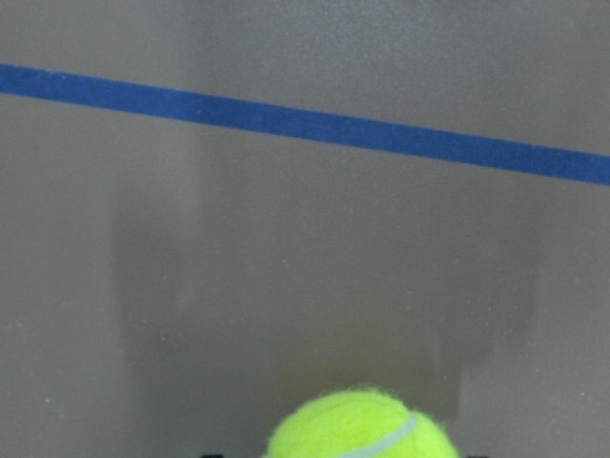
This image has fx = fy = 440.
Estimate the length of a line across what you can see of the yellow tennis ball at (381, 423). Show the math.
Actual size ≈ 4.9 cm
Edge pixels: (280, 423), (436, 423)
Apparent size = 436 - 280 = 156 px
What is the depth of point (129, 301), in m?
0.16
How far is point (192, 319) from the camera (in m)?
0.16
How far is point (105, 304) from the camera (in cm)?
16.3
